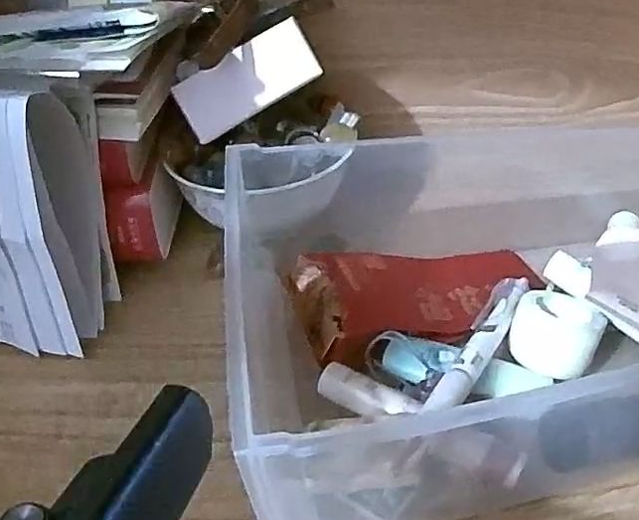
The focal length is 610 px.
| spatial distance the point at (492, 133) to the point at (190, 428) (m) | 0.227 |
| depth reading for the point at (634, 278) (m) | 0.254 |
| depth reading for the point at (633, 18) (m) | 0.343 |
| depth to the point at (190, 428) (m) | 0.106 |
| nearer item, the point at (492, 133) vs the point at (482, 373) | point at (482, 373) |
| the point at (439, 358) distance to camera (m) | 0.250 |
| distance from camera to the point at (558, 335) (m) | 0.241 |
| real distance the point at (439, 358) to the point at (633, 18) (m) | 0.271 |
